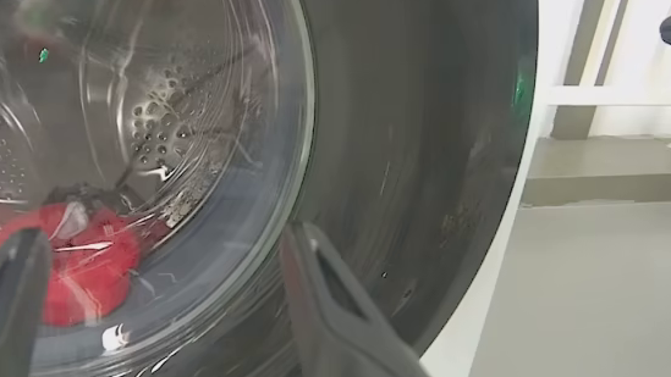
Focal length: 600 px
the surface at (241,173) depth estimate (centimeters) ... 35
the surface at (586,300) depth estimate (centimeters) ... 117
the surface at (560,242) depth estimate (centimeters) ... 137
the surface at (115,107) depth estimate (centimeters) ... 34
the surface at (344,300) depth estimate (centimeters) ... 9
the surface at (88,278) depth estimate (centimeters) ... 36
